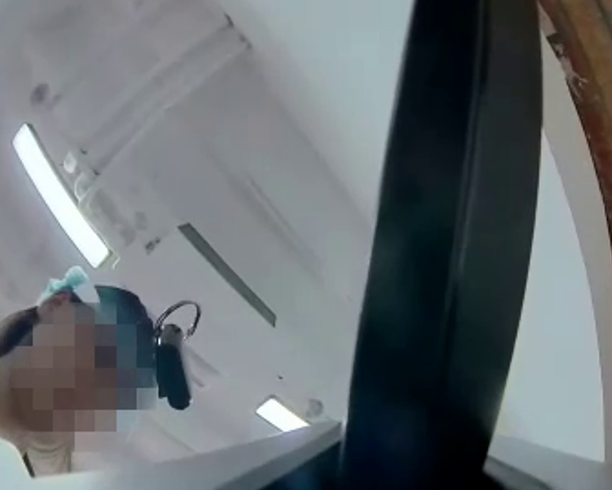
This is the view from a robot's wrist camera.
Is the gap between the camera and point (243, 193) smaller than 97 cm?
no
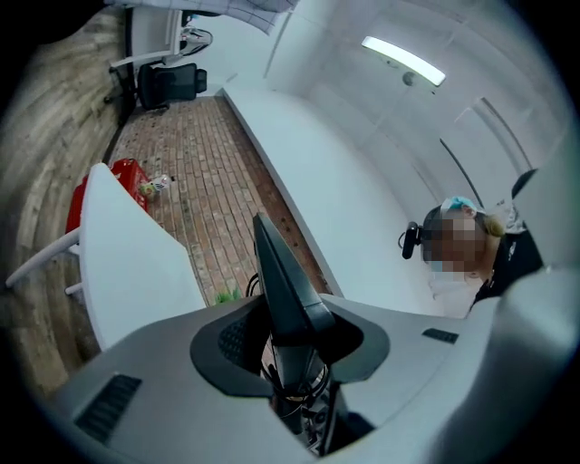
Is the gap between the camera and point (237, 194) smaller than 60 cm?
no
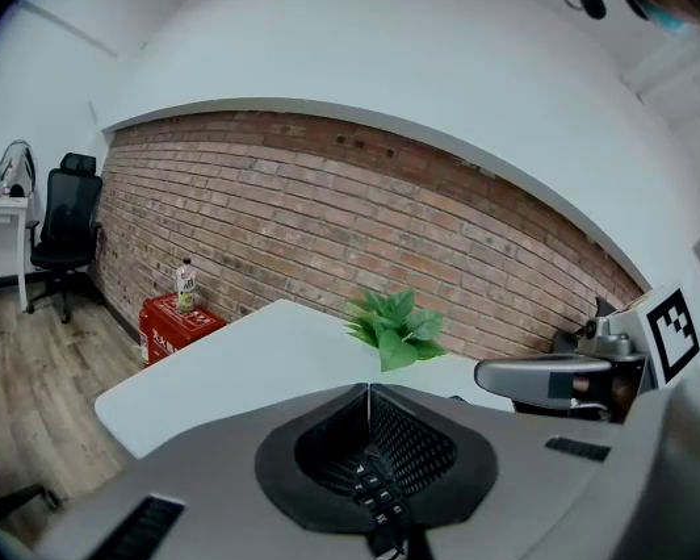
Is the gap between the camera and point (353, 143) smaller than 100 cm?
yes
